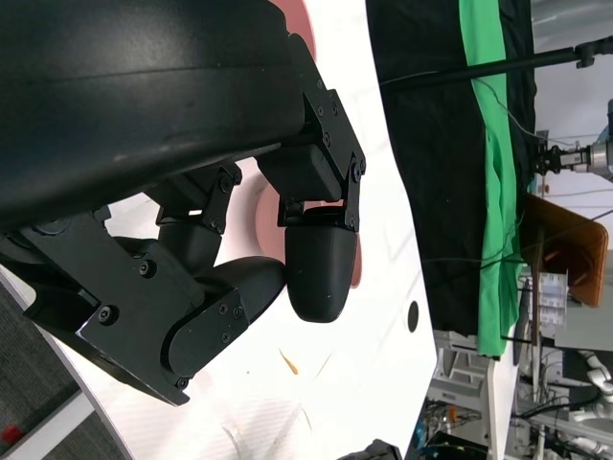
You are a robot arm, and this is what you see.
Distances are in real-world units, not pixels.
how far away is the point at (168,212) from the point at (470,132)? roughly 82.0 cm
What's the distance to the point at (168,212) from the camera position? roughly 13.3 cm
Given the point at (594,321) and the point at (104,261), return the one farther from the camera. the point at (594,321)
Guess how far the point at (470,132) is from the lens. roughly 82.1 cm
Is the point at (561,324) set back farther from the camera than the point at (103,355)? yes
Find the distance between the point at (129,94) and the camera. roughly 5.9 cm
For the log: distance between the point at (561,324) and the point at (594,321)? roughly 45.9 cm
